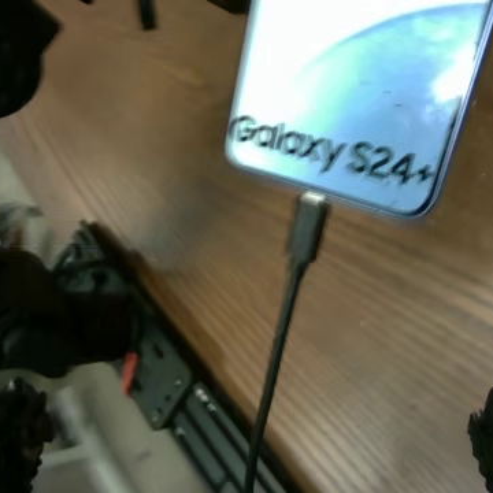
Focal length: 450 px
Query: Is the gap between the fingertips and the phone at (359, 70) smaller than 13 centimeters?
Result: Yes
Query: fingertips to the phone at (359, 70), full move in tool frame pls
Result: Right 2.5 centimeters, then up 6.4 centimeters, then forward 6.2 centimeters
